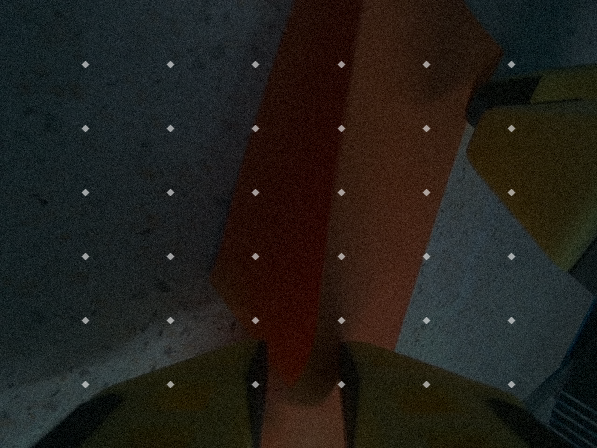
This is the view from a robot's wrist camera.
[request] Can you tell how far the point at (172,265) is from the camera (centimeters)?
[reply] About 9.3 cm.
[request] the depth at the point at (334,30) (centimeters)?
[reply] About 8.4 cm.
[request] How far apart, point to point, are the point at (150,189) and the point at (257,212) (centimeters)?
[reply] About 2.6 cm.
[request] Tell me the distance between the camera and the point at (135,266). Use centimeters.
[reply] About 8.7 cm.
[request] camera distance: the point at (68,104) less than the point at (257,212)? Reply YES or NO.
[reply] YES.
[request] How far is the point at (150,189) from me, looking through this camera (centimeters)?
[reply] About 8.3 cm.
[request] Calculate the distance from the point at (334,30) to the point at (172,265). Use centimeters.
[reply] About 7.0 cm.
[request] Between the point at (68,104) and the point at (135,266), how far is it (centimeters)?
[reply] About 3.8 cm.
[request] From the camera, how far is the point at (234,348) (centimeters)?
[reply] About 8.2 cm.
